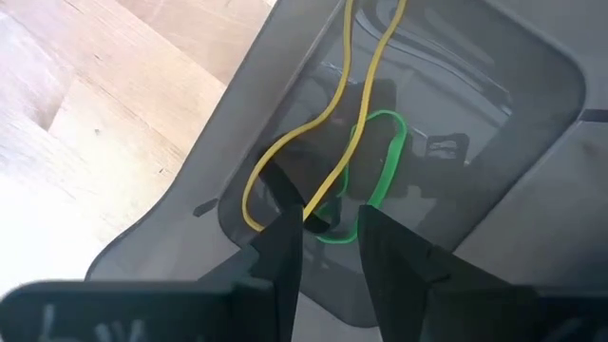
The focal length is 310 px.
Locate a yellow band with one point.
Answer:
[323, 134]

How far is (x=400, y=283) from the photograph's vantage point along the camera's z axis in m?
0.076

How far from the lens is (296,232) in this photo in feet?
0.265

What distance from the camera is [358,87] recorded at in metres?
0.153

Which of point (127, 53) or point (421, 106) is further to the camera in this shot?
point (127, 53)

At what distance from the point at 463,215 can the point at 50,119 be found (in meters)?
0.249

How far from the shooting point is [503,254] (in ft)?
0.505

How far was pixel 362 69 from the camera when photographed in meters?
0.151

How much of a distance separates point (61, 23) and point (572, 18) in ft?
0.859

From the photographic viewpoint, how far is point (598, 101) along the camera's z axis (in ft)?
0.441

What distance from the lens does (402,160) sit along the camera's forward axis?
155 millimetres

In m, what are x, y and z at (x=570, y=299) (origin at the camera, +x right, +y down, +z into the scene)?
(0.030, 0.015, 0.034)

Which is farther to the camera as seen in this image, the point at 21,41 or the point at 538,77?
the point at 21,41

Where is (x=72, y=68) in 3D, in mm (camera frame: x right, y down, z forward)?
(-138, -59, 183)

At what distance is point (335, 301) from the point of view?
0.176 m

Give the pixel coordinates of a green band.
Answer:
(380, 161)

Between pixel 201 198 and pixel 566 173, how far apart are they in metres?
0.182

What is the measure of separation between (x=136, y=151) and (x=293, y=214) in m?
0.136
